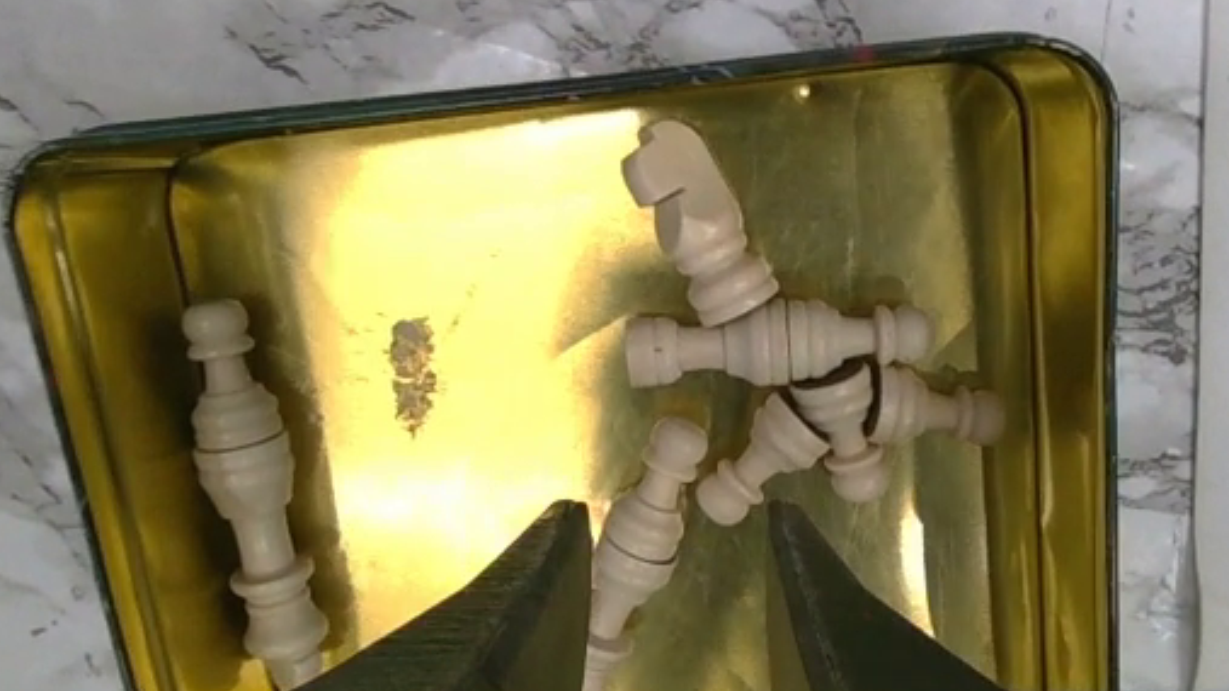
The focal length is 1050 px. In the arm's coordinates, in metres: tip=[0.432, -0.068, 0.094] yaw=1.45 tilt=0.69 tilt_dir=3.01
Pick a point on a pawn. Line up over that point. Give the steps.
Pawn: pixel (784, 444)
Where the gripper would land: (683, 431)
Gap right in the picture ≈ 0.019 m
Gap up in the picture ≈ -0.003 m
Picture right, in the arm's axes = (cos(yaw), sin(yaw)) = (cos(1.45), sin(1.45)) = (0.121, 0.993)
Picture up, in the arm's axes = (-sin(yaw), cos(yaw)) = (-0.993, 0.121)
Move = gap right × picture right + gap up × picture up = 0.019 × (0.121, 0.993) + (-0.003) × (-0.993, 0.121) = (0.005, 0.019) m
Target = tip + move = (0.432, -0.068) + (0.005, 0.019) = (0.437, -0.049) m
Distance to move = √(0.005² + 0.019²) = 0.01965 m
Lined up before the move (within 0.02 m)? 0.01965 < 0.02, so yes
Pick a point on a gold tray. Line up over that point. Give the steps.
Gold tray: pixel (420, 231)
Where the gripper would land: (683, 431)
Gap right in the picture ≈ -0.052 m
Gap up in the picture ≈ 0.038 m
Picture right, in the arm's axes = (cos(yaw), sin(yaw)) = (cos(1.45), sin(1.45)) = (0.121, 0.993)
Picture up, in the arm's axes = (-sin(yaw), cos(yaw)) = (-0.993, 0.121)
Move = gap right × picture right + gap up × picture up = -0.052 × (0.121, 0.993) + 0.038 × (-0.993, 0.121) = (-0.044, -0.047) m
Target = tip + move = (0.432, -0.068) + (-0.044, -0.047) = (0.388, -0.115) m
Distance to move = √((-0.044)² + (-0.047)²) = 0.064 m
Lined up before the move (within 0.02 m)? 0.064 ≥ 0.02, so no
